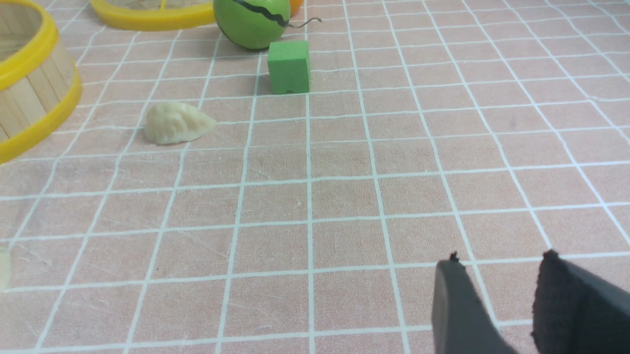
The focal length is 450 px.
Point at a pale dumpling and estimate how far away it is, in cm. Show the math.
Position in the image: (177, 123)
Edges: (143, 126), (212, 118)
Apparent size = sqrt((212 - 143)^2 + (126 - 118)^2) = 69 px
Real size ≈ 5.5 cm
Distance from the camera = focal length * real size / apparent size = 450 * 5.5 / 69 = 35.9 cm
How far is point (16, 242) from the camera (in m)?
0.296
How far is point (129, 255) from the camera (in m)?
0.283
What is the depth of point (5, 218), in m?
0.312
